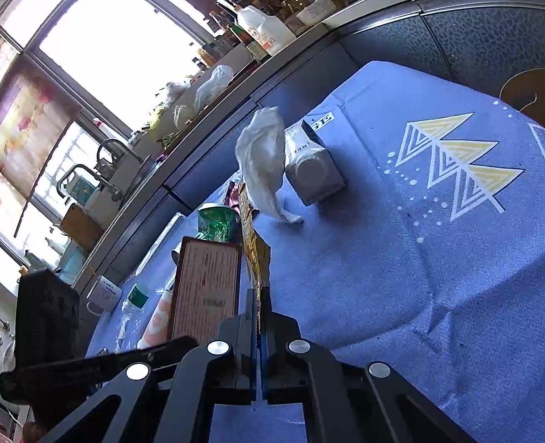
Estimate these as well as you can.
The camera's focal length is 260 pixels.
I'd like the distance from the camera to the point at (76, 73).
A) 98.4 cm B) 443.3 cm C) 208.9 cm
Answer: A)
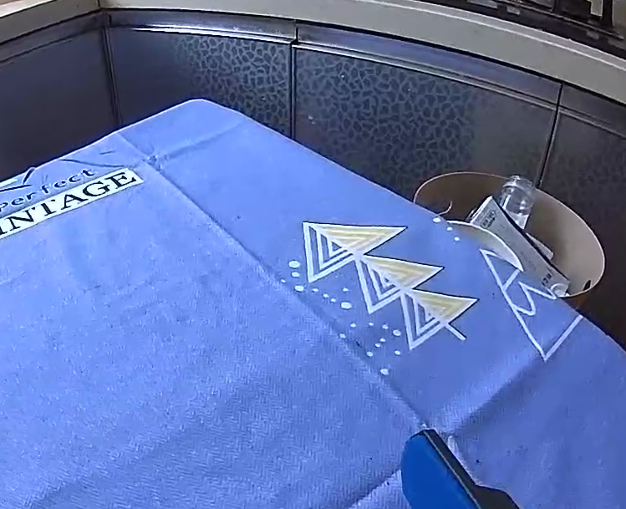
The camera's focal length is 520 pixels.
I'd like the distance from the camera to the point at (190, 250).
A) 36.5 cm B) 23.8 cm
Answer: A)
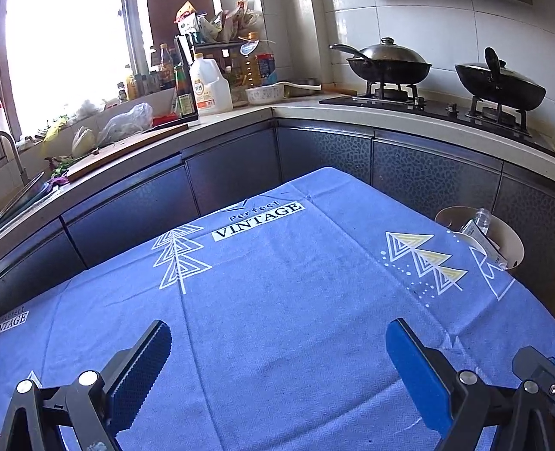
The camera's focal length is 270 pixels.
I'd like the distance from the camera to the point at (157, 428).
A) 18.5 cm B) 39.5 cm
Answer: A)
